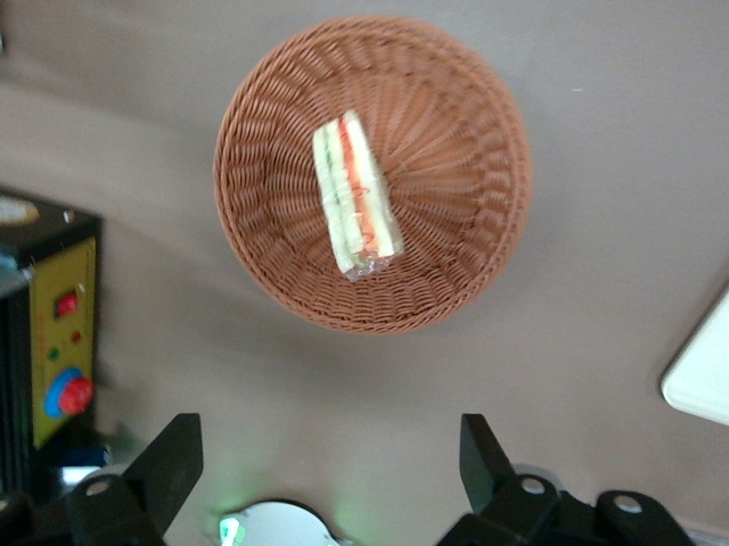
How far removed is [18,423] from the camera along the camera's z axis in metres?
0.448

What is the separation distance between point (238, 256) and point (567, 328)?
37.4 centimetres

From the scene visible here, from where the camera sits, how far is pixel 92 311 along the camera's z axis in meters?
0.529

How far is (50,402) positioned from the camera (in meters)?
0.486

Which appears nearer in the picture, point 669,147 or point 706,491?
point 669,147

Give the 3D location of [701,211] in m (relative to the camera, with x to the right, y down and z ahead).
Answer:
(0.338, -0.069, 0.445)

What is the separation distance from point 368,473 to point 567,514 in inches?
22.15

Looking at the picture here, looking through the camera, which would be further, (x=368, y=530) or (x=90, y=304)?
(x=368, y=530)

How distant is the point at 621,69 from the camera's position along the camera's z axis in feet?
1.322

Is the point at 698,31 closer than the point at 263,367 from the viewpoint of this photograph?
Yes

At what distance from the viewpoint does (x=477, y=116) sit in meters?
0.401

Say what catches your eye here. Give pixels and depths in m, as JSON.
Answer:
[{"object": "sandwich", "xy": [355, 197], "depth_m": 0.372}]

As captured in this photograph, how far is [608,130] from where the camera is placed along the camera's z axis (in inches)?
16.66

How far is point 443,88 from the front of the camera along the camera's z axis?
40.4cm

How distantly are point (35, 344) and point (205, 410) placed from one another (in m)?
0.225

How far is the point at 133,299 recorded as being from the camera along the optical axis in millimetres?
538

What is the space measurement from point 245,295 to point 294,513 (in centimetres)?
33.6

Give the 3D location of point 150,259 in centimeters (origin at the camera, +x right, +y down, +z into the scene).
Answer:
(-25.4, -2.2, 51.6)
